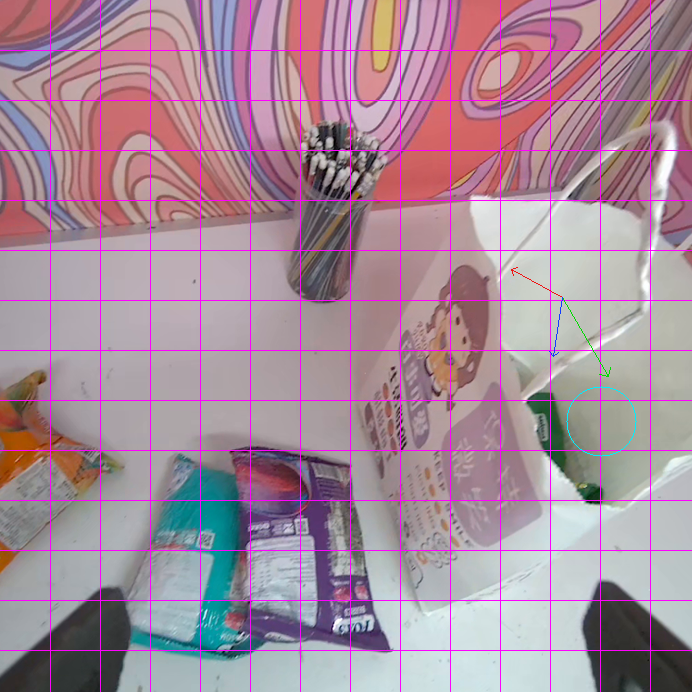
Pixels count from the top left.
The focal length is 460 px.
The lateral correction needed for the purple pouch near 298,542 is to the left.
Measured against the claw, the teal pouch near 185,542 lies left.
